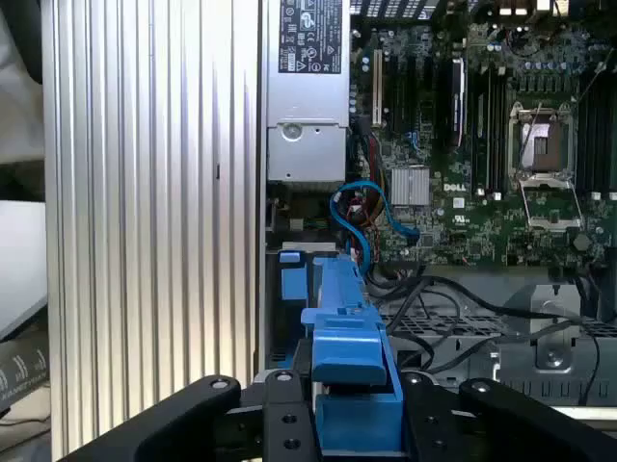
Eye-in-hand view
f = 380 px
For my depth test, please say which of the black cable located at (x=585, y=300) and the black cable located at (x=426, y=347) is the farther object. black cable located at (x=585, y=300)
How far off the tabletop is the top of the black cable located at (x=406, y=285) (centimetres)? 2.7
